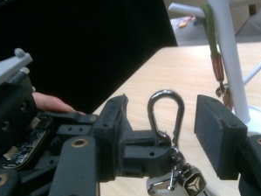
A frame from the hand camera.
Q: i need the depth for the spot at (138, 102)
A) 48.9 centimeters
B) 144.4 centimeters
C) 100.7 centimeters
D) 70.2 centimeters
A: A)
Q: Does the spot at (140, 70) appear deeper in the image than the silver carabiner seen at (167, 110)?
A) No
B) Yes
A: B)
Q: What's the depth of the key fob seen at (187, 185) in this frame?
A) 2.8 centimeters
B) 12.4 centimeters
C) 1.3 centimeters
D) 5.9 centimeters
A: B)
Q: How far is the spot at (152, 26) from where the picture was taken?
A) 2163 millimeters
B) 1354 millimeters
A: B)
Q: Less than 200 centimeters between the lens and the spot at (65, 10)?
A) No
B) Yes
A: B)
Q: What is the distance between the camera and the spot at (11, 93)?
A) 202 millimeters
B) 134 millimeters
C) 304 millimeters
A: B)
